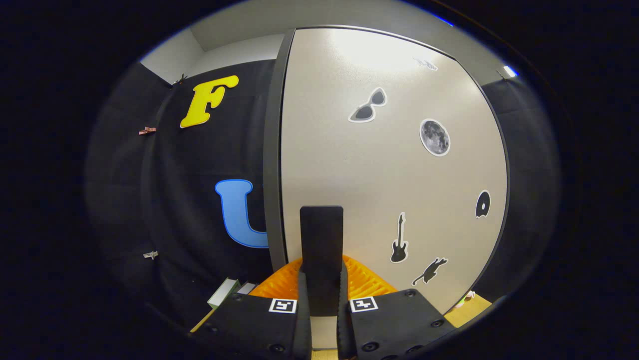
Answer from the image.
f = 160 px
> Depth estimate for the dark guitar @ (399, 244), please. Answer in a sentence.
The dark guitar @ (399, 244) sits about 5.9 inches away.
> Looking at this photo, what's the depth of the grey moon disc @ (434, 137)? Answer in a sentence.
I'd say 5.9 inches.
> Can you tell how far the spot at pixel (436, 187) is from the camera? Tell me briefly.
Around 5.9 inches.
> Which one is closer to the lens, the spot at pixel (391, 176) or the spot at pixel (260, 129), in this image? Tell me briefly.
the spot at pixel (391, 176)
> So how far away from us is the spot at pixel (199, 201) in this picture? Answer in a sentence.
It's roughly 21.1 inches from the lens.
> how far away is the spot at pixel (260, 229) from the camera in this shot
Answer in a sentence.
The spot at pixel (260, 229) sits about 22.6 inches away.
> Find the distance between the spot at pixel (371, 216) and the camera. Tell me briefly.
Close to 5.8 inches.
